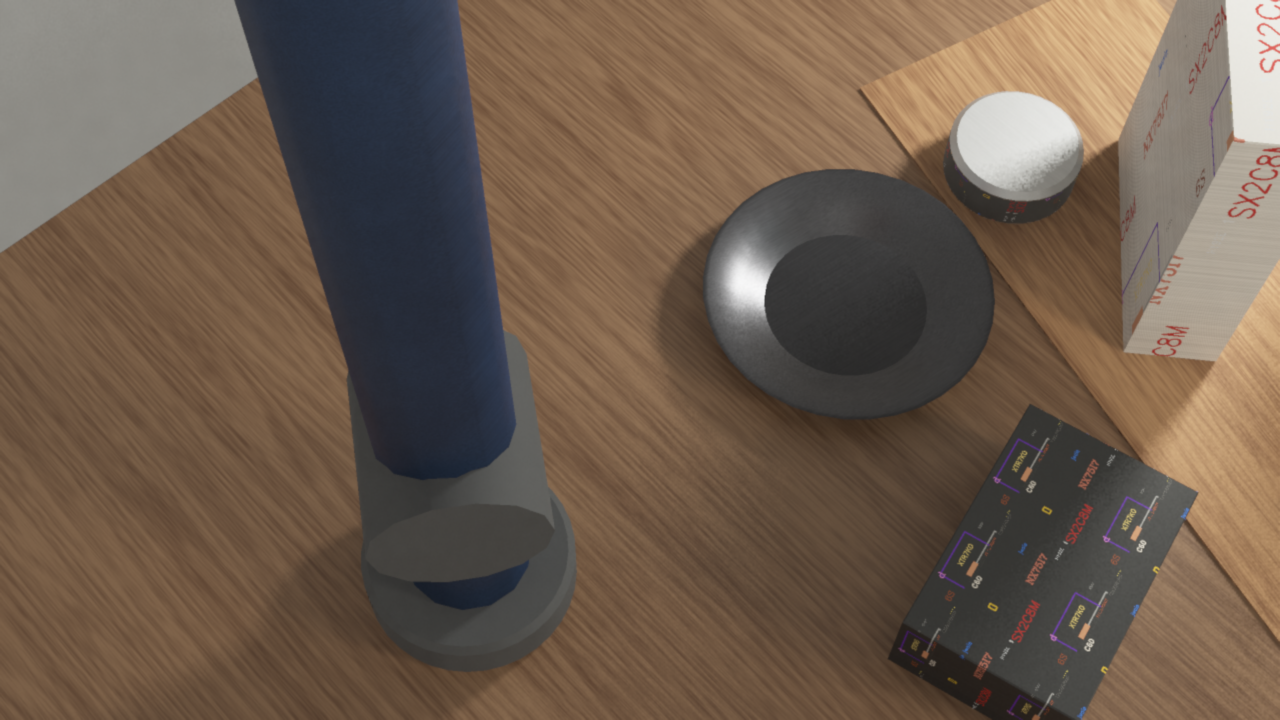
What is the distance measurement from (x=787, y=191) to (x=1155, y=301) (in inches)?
9.35

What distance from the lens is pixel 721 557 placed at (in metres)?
1.02

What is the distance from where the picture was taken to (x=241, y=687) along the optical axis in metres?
0.98

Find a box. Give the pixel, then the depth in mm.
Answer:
(1042,574), 953 mm

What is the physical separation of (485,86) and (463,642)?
1.324ft

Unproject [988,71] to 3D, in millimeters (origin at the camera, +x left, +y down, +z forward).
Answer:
(-235, -194, 1188)

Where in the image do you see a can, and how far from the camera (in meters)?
(1013, 157), 1.112 meters

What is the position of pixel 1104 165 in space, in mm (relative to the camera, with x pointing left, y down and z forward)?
(-303, -127, 1152)

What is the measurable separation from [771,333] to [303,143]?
53.5 centimetres

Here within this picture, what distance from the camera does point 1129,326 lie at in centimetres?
107.6

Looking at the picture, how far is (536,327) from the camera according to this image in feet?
3.59

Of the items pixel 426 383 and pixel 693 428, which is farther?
pixel 693 428

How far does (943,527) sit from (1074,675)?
0.14 metres

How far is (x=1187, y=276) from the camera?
1004 mm

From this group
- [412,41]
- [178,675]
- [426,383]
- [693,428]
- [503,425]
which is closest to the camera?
[412,41]

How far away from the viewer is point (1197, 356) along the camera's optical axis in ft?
3.54

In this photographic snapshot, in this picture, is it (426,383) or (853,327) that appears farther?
(853,327)

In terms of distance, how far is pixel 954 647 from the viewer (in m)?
0.93

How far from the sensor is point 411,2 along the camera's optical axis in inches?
21.16
